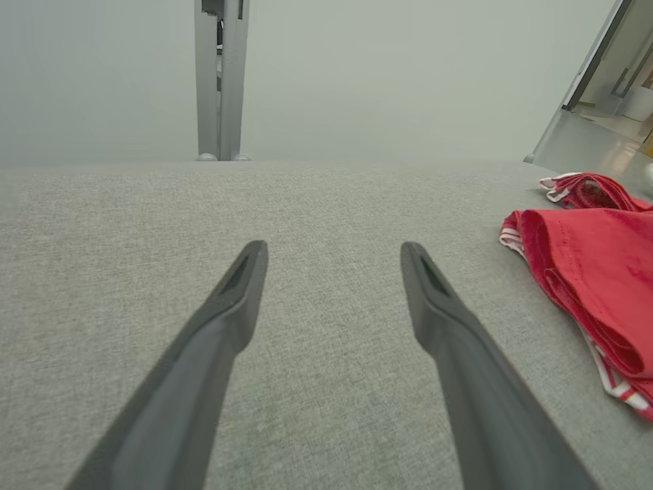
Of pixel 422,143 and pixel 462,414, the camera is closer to pixel 462,414.
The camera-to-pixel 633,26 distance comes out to 295.2 cm.
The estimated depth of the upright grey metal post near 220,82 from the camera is 54.2 cm.
